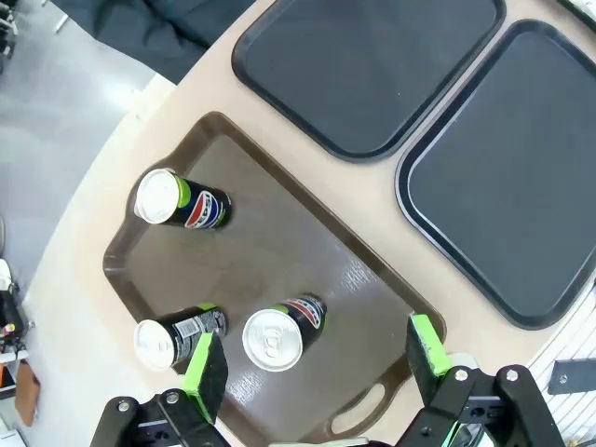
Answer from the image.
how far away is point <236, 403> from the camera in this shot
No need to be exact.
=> 396 millimeters
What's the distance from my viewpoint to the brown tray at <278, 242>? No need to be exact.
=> 390 millimeters
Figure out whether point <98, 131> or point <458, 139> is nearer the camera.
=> point <458, 139>
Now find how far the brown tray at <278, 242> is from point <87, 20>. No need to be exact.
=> 447 millimeters
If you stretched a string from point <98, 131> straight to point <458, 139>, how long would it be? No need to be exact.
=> 1461 millimeters
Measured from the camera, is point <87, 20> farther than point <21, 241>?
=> no
